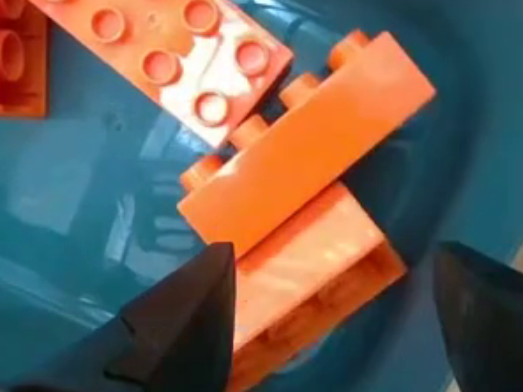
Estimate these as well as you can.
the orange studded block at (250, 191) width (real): 1.9 cm
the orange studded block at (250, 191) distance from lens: 13.6 cm
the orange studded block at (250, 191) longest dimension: 6.4 cm
